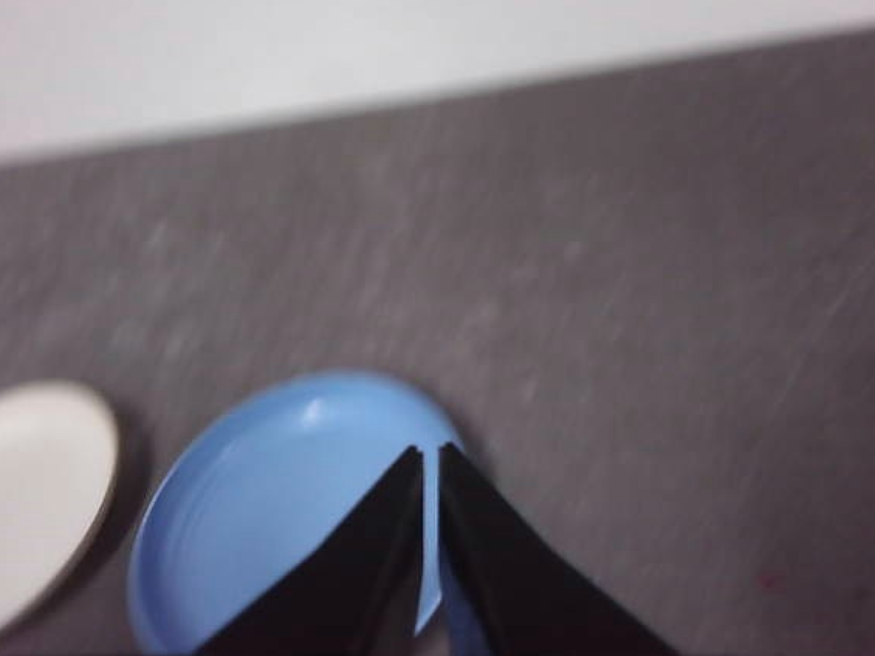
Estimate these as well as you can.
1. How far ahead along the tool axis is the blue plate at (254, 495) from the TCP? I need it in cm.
Approximately 25.4 centimetres.
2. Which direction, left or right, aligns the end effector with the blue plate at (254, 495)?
Left!
